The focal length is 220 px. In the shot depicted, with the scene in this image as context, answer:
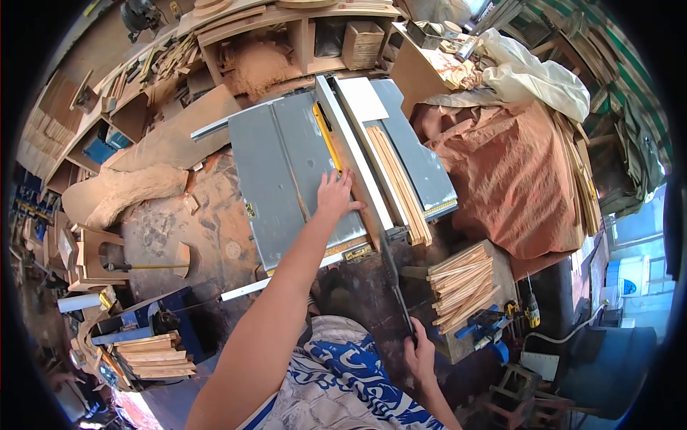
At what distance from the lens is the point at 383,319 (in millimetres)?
1485

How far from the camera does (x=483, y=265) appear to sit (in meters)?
1.054

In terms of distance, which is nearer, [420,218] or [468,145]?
[420,218]

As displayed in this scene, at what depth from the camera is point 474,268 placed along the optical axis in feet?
3.434

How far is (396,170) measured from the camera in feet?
2.134

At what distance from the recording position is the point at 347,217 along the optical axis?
24.97 inches

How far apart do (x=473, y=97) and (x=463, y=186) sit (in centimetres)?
53.5

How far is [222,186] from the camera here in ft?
4.982

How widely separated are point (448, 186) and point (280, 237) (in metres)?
0.583

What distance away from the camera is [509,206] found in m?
0.903

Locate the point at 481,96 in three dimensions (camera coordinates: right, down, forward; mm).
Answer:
(679, -644, 804)

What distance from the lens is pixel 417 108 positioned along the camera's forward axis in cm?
113.5

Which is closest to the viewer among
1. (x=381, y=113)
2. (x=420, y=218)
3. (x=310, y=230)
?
(x=310, y=230)

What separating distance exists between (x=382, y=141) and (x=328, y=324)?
1.927ft

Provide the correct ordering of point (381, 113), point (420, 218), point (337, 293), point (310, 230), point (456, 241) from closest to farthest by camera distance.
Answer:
point (310, 230), point (420, 218), point (381, 113), point (337, 293), point (456, 241)

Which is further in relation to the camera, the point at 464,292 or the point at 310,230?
the point at 464,292

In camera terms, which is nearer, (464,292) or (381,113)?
(381,113)

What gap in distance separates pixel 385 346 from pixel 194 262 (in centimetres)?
159.4

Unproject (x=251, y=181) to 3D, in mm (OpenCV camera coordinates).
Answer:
(-289, -133, 622)

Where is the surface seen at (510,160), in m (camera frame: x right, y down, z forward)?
(0.784, -0.312, 0.800)

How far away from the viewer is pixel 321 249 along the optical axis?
42.3 centimetres

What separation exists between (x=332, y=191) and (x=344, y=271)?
1037 mm

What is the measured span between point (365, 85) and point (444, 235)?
1381 mm
